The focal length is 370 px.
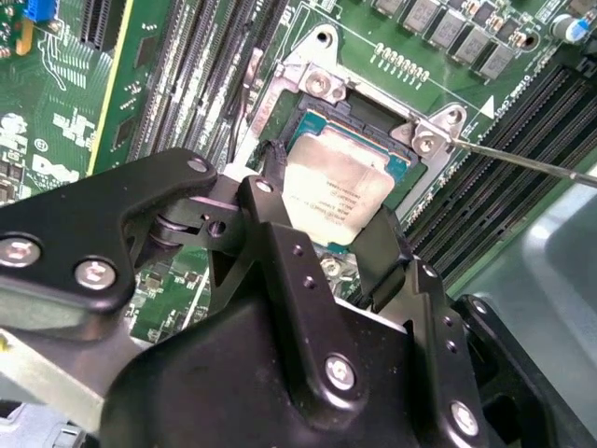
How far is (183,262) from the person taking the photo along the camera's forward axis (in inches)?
7.28

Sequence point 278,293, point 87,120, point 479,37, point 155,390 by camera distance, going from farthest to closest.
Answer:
point 87,120
point 479,37
point 278,293
point 155,390

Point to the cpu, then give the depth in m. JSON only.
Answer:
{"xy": [336, 191], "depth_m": 0.146}

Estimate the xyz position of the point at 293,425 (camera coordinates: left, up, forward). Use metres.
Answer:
(0.001, -0.033, 0.060)

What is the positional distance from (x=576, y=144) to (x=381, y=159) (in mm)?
76

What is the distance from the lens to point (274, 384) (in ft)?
0.21

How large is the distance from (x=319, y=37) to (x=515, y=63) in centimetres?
7.0

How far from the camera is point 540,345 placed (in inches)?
5.57

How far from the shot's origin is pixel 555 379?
13.1cm

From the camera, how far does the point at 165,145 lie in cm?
14.6

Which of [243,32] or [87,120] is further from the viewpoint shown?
[87,120]

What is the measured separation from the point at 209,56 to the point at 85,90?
2.00 inches

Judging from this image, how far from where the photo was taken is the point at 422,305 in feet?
0.33

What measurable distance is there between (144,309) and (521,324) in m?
0.19

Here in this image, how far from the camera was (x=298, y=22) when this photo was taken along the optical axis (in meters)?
0.12

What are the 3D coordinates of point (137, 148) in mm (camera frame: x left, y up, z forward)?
(63, 29, 146)

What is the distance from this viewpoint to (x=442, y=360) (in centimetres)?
8.3

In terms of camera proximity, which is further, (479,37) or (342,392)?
(479,37)
